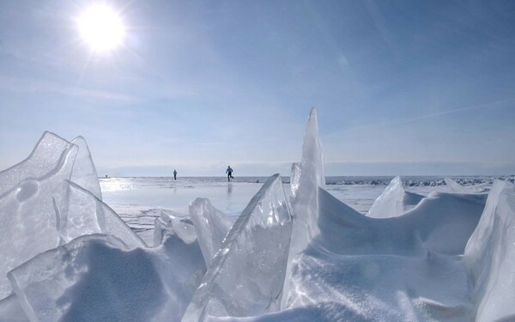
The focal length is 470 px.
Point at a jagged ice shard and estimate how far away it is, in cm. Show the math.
Location: (307, 186)
Opposite edges: (300, 250), (314, 109)
Apparent size = sqrt((314 - 300)**2 + (250 - 109)**2) = 142 px
True size ~ 52.0 cm
Depth = focal length * true size / apparent size = 470 * 52.0 / 142 = 172.1 cm
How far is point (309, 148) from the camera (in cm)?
179.1
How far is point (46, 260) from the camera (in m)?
1.477
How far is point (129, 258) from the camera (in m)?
1.544
